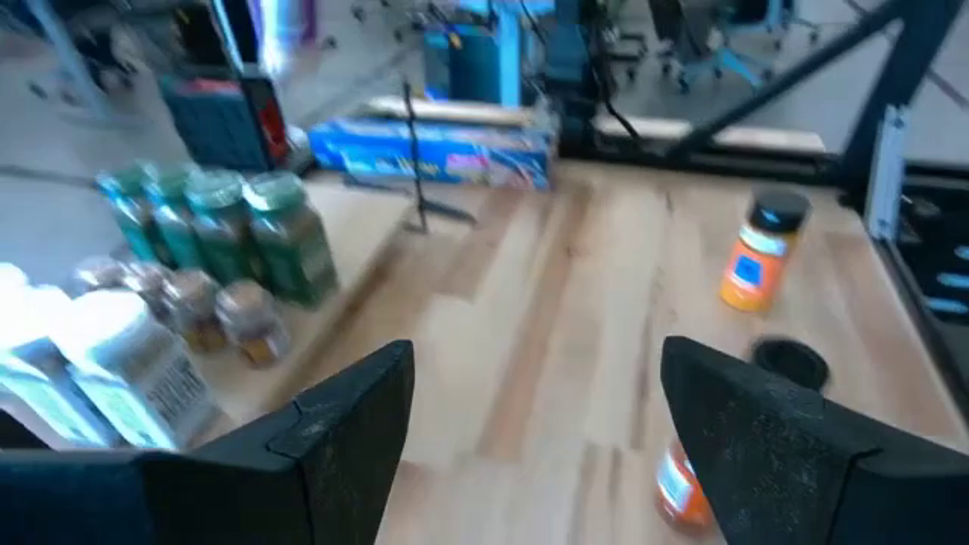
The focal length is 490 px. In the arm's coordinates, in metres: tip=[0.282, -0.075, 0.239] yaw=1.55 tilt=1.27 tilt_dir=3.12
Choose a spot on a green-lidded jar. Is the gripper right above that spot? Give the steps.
Green-lidded jar: at (288, 226)
Where the gripper would land: below the picture
Error right in the picture ≈ -0.164 m
Error up in the picture ≈ 0.247 m
Picture right, in the arm's axes = (cos(yaw), sin(yaw)) = (cos(1.55), sin(1.55)) = (0.021, 1.000)
Picture up, in the arm's axes = (-sin(yaw), cos(yaw)) = (-1.000, 0.021)
Move = error right × picture right + error up × picture up = -0.164 × (0.021, 1.000) + 0.247 × (-1.000, 0.021) = (-0.250, -0.159) m
New position = tip + move = (0.282, -0.075) + (-0.250, -0.159) = (0.032, -0.234) m
Length of the move = √((-0.250)² + (-0.159)²) = 0.296 m
Lined up (within 0.02 m)? 0.296 ≥ 0.02, so no
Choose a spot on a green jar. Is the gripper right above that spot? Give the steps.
Green jar: at (173, 217)
Where the gripper would land: below the picture
Error right in the picture ≈ -0.265 m
Error up in the picture ≈ 0.266 m
Picture right, in the arm's axes = (cos(yaw), sin(yaw)) = (cos(1.55), sin(1.55)) = (0.021, 1.000)
Picture up, in the arm's axes = (-sin(yaw), cos(yaw)) = (-1.000, 0.021)
Move = error right × picture right + error up × picture up = -0.265 × (0.021, 1.000) + 0.266 × (-1.000, 0.021) = (-0.272, -0.259) m
New position = tip + move = (0.282, -0.075) + (-0.272, -0.259) = (0.010, -0.334) m
Length of the move = √((-0.272)² + (-0.259)²) = 0.376 m
Lined up (within 0.02 m)? 0.376 ≥ 0.02, so no
